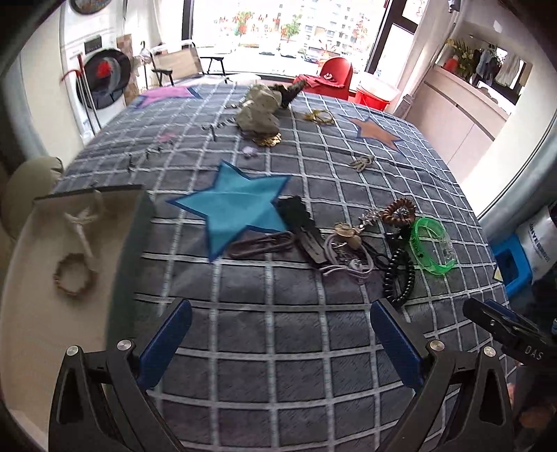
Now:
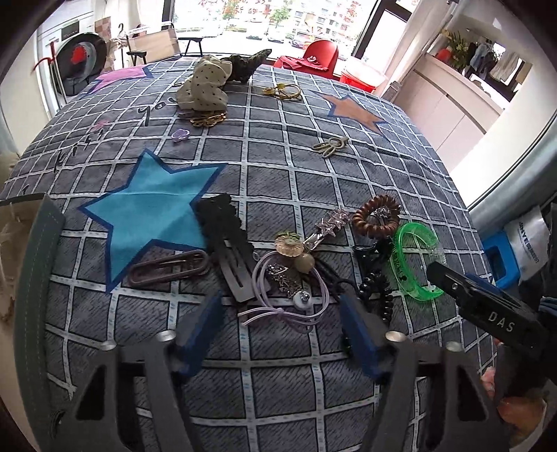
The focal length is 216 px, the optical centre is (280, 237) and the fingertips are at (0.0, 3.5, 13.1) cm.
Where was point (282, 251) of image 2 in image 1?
[341, 233]
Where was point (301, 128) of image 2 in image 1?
[339, 148]
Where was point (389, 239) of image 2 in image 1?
[408, 228]
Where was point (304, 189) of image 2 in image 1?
[347, 194]
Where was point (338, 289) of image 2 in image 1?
[377, 261]
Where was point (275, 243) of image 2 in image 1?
[335, 228]
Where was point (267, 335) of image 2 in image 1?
[335, 287]
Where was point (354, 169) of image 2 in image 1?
[380, 180]
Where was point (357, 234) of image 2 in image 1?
[386, 225]
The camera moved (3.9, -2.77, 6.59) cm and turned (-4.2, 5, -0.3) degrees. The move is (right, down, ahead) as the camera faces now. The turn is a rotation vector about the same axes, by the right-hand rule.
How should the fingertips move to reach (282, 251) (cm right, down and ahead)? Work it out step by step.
Match in image 1: (341, 233)
Lens distortion: small
With the camera's turn undone = (341, 233) rotated by (4.2, -5, 0.3) degrees = (321, 218)
Disparity in x = 321 - 282 = 39 px
Pixels from centre = 321 - 280 = 41 px
Depth = (focal length * move right - pixels from centre * move ahead) / disparity = (216 * 3.9 - 41 * 6.59) / 39 = (842.4 - 270.19) / 39 = 572.21 / 39 = 14.7 cm
Right of the camera = (x - centre x) * depth / focal length = (282 - 280) * 14.7 / 216 = 0.1 cm
Down from the camera = (y - centre y) * depth / focal length = (251 - 237) * 14.7 / 216 = 1.0 cm
Offset = (right, down, depth) - fingertips = (0.1, 1.0, 14.7) - (0.0, 3.5, 13.1) = (0.1, -2.5, 1.6) cm
Between the fingers? no
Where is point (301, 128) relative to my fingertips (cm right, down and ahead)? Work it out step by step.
Match in image 1: (339, 148)
Lens distortion: too large to triangulate
Depth by eye ≈ 23.1 cm
Right of the camera ≈ 2.5 cm
Down from the camera ≈ -13.0 cm
Offset = (right, down, depth) - fingertips = (2.5, -13.0, 23.1) - (0.0, 3.5, 13.1) = (2.5, -16.5, 10.0) cm
Between the fingers? no
